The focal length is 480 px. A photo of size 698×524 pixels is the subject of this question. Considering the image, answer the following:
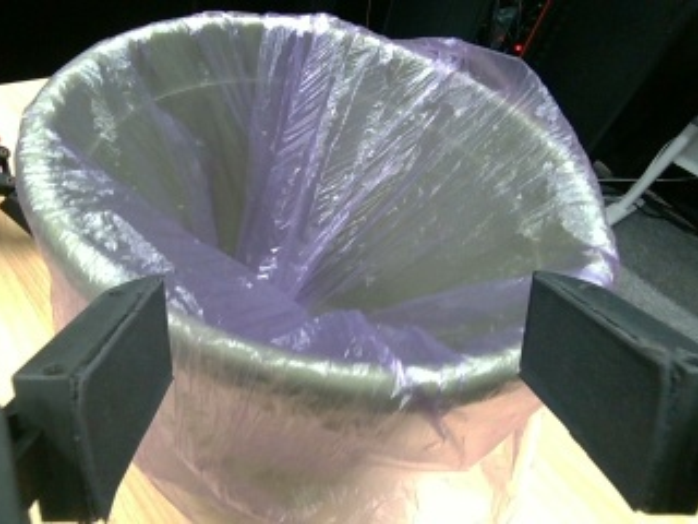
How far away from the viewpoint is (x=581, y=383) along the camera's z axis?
8.2 centimetres

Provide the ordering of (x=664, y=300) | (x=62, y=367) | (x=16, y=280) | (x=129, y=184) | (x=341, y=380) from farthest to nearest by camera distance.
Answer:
(x=664, y=300) > (x=16, y=280) > (x=129, y=184) > (x=341, y=380) > (x=62, y=367)

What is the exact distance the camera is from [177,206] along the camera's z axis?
23.3 cm

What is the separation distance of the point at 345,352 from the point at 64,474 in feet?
0.240

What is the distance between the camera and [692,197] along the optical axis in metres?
1.840

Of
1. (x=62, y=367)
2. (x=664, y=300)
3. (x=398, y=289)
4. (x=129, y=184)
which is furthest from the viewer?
(x=664, y=300)

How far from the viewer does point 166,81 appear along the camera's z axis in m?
0.217

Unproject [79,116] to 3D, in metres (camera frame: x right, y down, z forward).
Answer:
(-0.098, -0.053, 0.164)

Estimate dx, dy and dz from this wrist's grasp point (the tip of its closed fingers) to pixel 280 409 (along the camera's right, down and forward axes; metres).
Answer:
(-0.015, 0.030, 0.003)

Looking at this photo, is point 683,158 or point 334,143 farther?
point 683,158

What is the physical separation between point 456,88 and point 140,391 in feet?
0.707

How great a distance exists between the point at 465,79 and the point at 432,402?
0.178 metres

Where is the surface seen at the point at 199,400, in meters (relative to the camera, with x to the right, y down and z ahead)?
(-0.040, 0.037, 0.124)

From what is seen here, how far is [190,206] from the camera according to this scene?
0.795 feet

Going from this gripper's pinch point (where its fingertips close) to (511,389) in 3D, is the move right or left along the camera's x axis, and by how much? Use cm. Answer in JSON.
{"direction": "right", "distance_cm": 4.5}

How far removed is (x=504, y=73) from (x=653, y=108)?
1.815 meters

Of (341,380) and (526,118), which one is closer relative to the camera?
(341,380)

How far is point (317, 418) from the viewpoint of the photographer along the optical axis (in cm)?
11.7

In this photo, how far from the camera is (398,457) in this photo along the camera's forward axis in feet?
0.474

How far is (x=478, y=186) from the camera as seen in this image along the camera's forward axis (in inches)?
8.40

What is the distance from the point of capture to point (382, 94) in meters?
0.249

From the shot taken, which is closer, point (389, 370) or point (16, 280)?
point (389, 370)

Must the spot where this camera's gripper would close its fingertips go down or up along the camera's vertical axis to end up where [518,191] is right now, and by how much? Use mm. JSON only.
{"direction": "up", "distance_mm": 35}

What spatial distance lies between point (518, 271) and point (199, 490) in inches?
5.64

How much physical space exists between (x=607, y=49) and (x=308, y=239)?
1692 mm

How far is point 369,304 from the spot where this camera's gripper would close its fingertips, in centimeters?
12.7

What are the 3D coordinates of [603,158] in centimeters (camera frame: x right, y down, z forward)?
(97.9, -40.2, 193.0)
